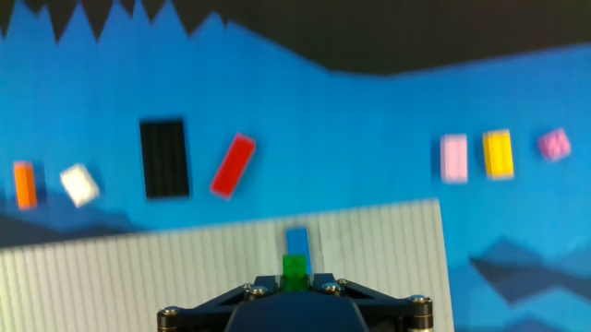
Depth to pixel 349,235, please. (Unit: centimeters)
Answer: 32 centimetres
Pixel 42,197 — depth in centimeters?
Answer: 32 centimetres
Taking depth into account, what's the distance between pixel 509,69 and pixel 247,130 in centimeters?
Answer: 21 centimetres
how far away is pixel 349,235 from pixel 299,122
(Unit: centimeters)
Answer: 10 centimetres
How far off is pixel 247,130 from whoever took this picture in centimeters?
Answer: 32 centimetres
Depth reading at pixel 509,69 in centimeters?
Answer: 32 centimetres
